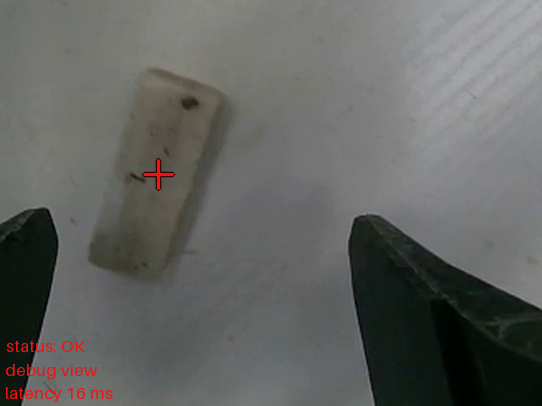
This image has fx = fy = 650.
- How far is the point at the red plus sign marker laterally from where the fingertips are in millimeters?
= 11 to the left
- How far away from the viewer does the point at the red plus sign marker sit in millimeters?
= 163
